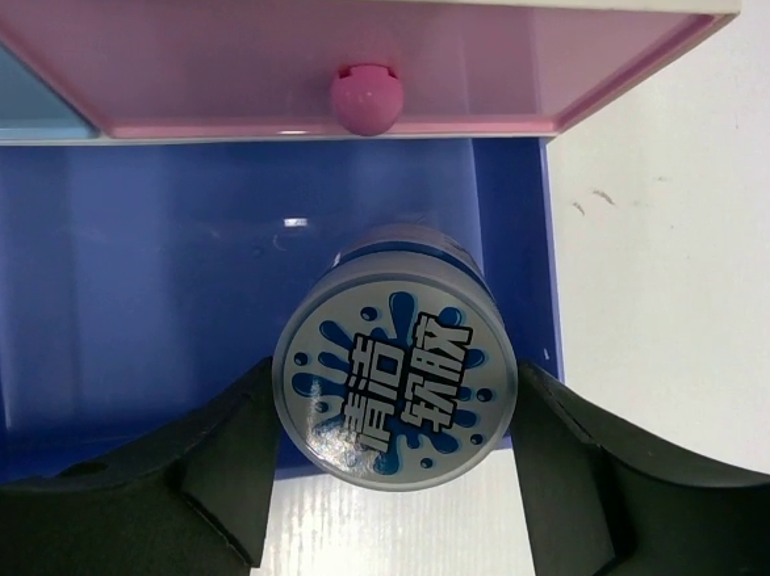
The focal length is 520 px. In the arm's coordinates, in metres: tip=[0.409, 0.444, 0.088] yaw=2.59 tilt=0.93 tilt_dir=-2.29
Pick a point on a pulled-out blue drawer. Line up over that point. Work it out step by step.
Pulled-out blue drawer: pixel (143, 272)
Going straight down, the gripper lands at: (396, 374)
Gap right in the image ≈ -0.094 m
Gap up in the image ≈ 0.040 m
Image right, in the arm's axes = (cos(yaw), sin(yaw)) = (cos(2.59), sin(2.59)) = (-0.852, 0.524)
Image up, in the arm's axes = (-sin(yaw), cos(yaw)) = (-0.524, -0.852)
Move = gap right · image right + gap up · image up = -0.094 · (-0.852, 0.524) + 0.040 · (-0.524, -0.852) = (0.059, -0.083) m
Goal = tip + move = (0.409, 0.444) + (0.059, -0.083) = (0.468, 0.361) m
Length of the move = √(0.059² + (-0.083)²) = 0.102 m
Lined up before the move (within 0.02 m)? 0.102 ≥ 0.02, so no
